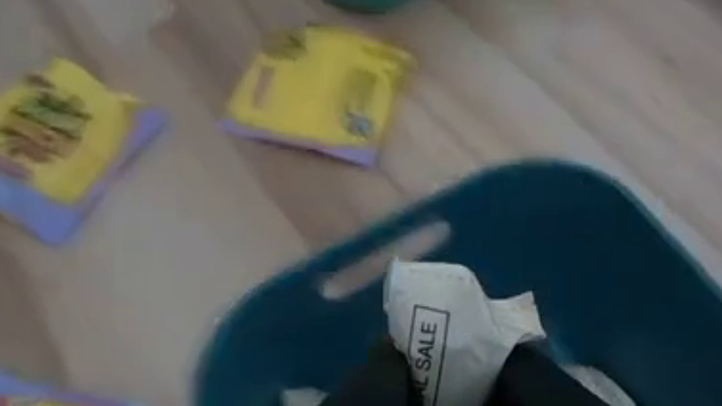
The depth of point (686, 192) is 11.2 in.
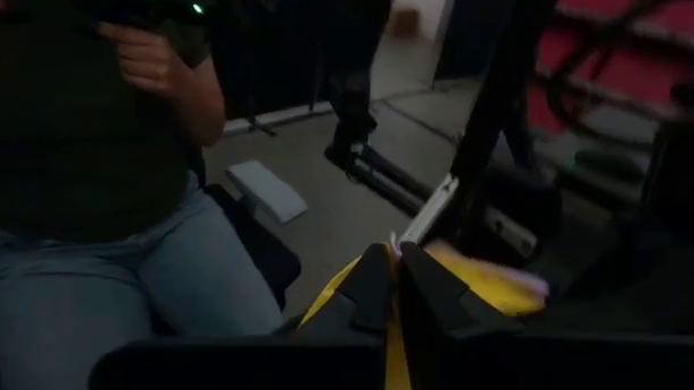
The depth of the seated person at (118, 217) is 25.3 in.
